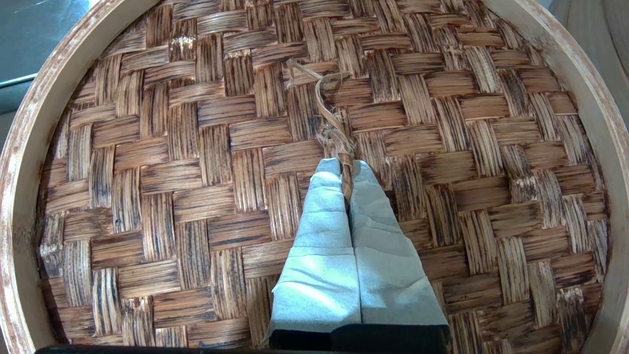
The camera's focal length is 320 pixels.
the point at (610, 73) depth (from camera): 18.7 cm
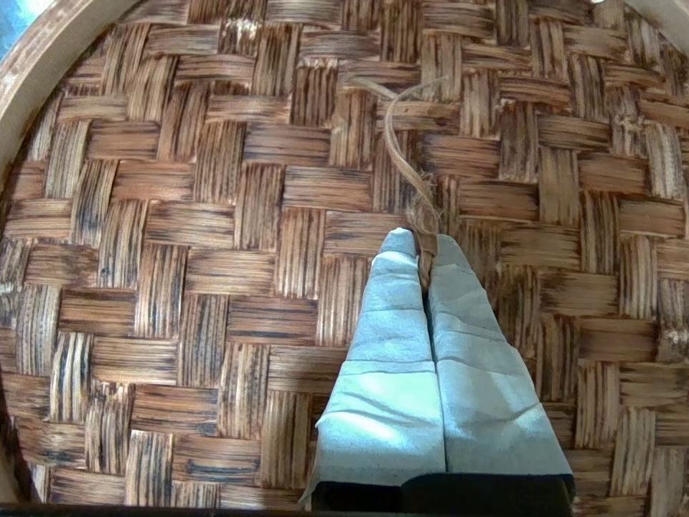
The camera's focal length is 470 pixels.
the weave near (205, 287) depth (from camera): 14.3 cm
